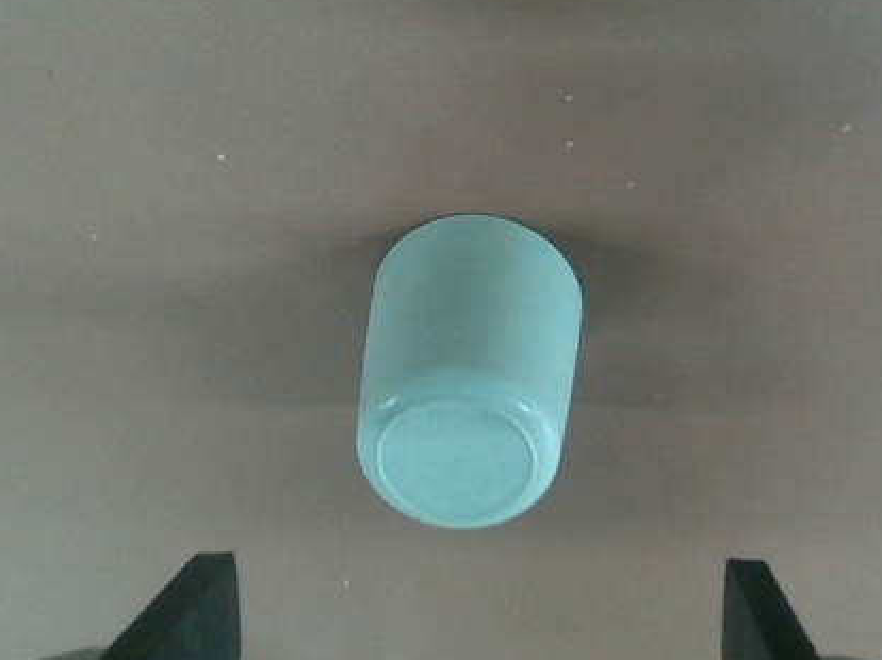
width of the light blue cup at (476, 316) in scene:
2.4 inches
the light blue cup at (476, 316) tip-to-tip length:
4.0 inches
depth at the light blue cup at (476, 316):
9.4 inches
